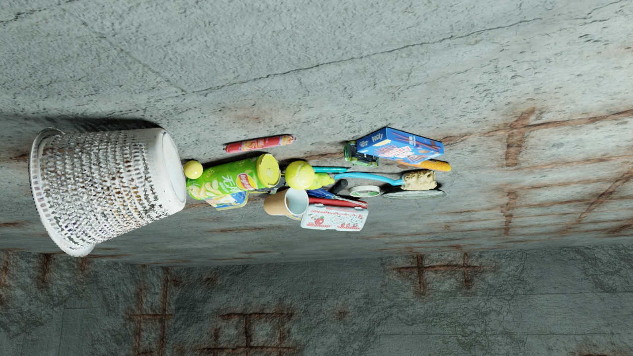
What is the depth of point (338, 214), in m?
1.255
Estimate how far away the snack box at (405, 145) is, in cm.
88.5
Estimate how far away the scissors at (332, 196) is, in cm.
122.4
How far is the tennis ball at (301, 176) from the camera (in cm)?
99.1
